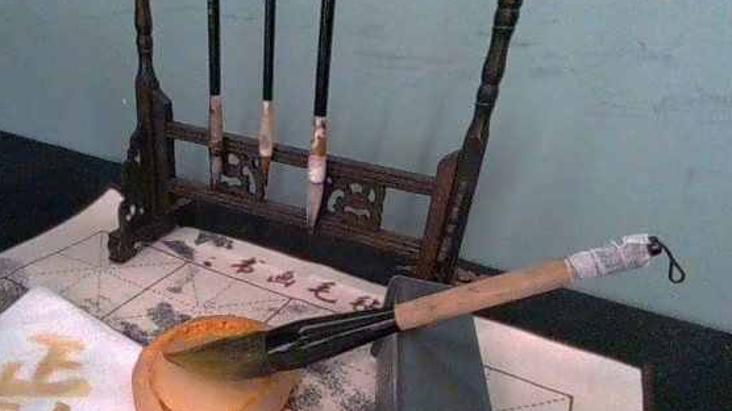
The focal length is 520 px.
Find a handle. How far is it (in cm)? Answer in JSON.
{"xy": [631, 252], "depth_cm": 21.5}
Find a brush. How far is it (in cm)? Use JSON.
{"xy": [303, 343], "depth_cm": 27.6}
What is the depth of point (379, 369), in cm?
30.8
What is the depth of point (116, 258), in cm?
42.7
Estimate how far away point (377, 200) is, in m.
0.361
